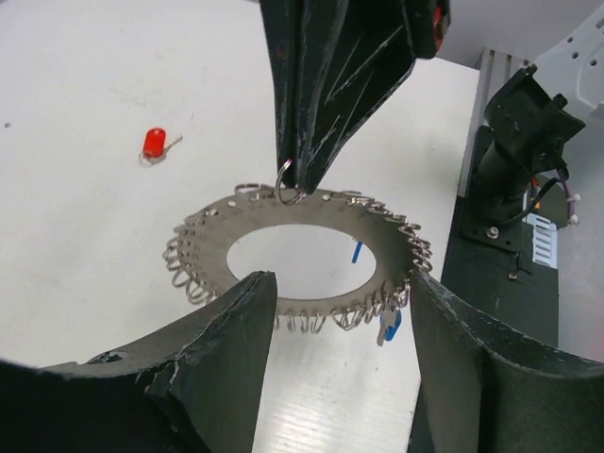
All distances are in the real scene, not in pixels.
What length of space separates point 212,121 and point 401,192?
0.250m

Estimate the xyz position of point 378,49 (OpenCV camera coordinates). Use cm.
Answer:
(3.3, -7.5, 17.1)

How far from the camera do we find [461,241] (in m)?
0.442

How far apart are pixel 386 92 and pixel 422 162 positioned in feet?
1.138

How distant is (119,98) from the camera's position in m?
0.537

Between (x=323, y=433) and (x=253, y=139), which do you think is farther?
(x=253, y=139)

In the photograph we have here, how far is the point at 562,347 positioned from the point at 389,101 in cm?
37.4

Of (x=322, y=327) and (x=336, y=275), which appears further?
(x=336, y=275)

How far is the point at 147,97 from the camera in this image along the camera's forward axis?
1.778ft

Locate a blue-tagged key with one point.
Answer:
[392, 324]

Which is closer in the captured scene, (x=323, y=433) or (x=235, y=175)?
(x=323, y=433)

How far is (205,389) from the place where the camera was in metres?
0.080

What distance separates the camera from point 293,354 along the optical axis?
36.9 cm

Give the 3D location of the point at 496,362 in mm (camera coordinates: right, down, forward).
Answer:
(32, 22, 64)

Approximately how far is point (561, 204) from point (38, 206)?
0.594 metres

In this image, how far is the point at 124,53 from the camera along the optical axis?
0.588 metres

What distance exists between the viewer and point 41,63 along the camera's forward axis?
0.565 m

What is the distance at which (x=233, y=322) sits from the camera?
0.323 feet

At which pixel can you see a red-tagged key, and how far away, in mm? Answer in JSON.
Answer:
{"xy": [155, 143], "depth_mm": 488}
